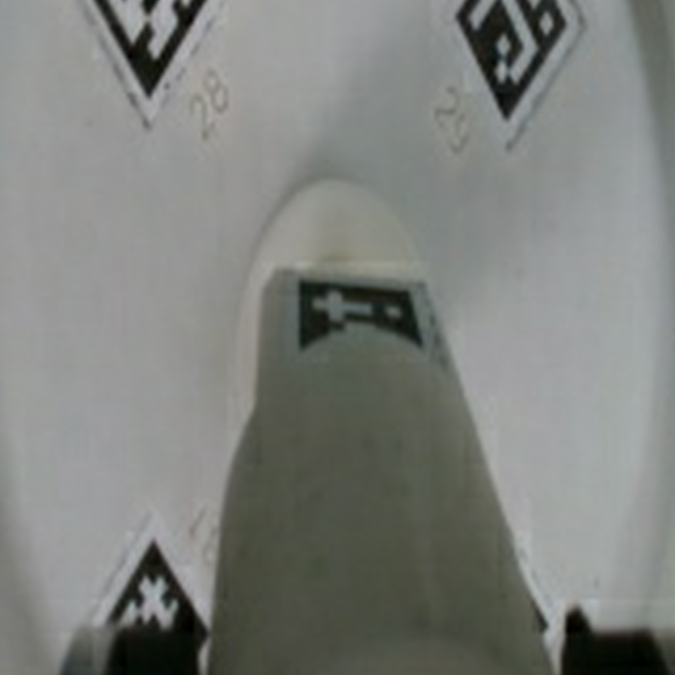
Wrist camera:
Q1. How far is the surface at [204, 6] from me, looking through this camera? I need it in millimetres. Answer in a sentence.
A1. That's 157 millimetres.

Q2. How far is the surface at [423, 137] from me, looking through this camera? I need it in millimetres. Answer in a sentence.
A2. That's 164 millimetres.

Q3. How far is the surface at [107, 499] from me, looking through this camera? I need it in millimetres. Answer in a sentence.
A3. That's 166 millimetres.

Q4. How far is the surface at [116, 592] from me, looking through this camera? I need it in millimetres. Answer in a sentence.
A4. That's 168 millimetres.

